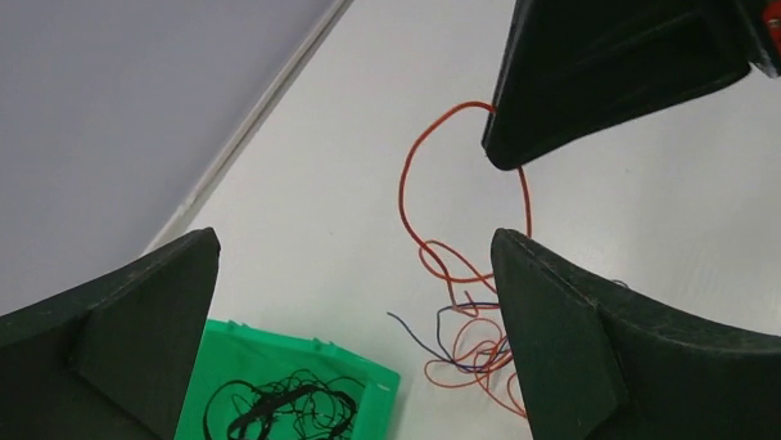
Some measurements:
How far forward is the green plastic bin at x=236, y=350, measured from the fingertips along where the gripper points (inches)? Digits only.
=> 3.6
what's the side-to-side gap from the fingers to the green plastic bin at x=236, y=350
Use inches.
=> left by 4.7
